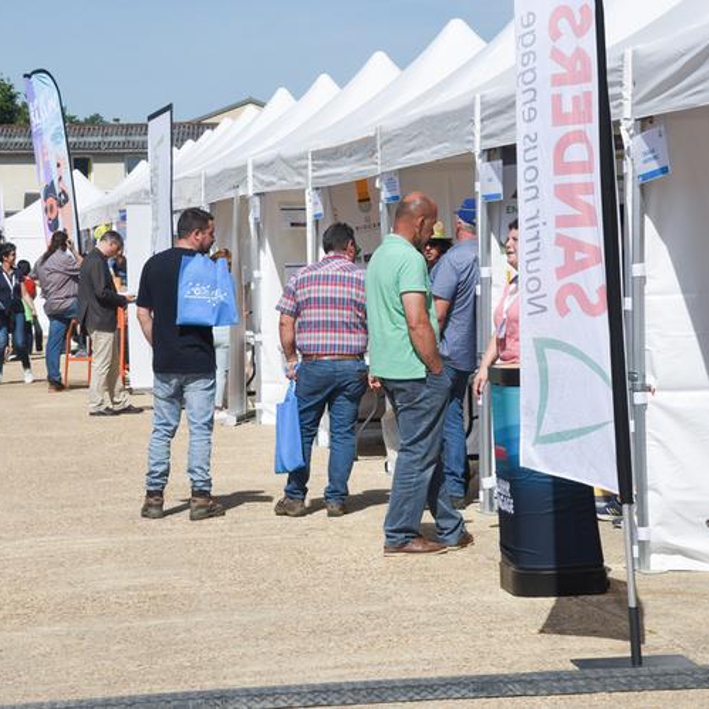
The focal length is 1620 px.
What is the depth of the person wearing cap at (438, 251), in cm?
1108.6
